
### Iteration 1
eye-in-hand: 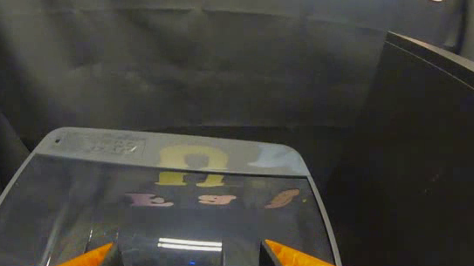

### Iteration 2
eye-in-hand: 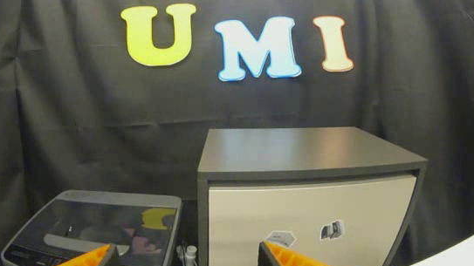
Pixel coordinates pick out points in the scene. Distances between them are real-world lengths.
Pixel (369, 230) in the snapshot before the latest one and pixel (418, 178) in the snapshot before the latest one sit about 10.6 cm from each other.
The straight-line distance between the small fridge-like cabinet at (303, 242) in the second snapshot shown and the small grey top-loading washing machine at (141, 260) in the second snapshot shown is 33.1 cm.
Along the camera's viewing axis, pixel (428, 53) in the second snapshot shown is 95.0 cm out.
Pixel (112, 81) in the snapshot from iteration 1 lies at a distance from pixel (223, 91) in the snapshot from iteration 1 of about 29.6 cm.
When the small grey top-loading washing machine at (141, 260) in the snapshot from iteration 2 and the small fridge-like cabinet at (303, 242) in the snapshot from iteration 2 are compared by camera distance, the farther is the small grey top-loading washing machine.
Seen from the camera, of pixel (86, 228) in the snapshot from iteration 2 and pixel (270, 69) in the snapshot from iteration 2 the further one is pixel (270, 69) in the snapshot from iteration 2.
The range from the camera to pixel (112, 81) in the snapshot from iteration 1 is 67.5 cm.
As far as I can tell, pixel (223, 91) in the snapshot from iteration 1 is 77.0 cm from the camera.
